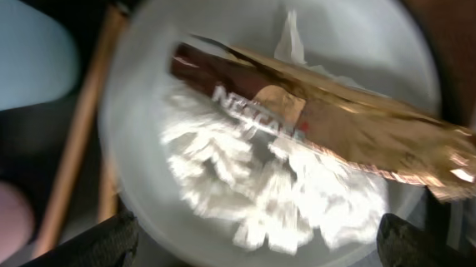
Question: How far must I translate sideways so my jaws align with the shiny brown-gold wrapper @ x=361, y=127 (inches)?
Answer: right 2.1in

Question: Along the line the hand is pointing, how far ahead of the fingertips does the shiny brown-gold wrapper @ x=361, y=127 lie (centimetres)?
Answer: about 5.5cm

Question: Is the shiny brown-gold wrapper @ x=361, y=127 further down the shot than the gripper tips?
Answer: no

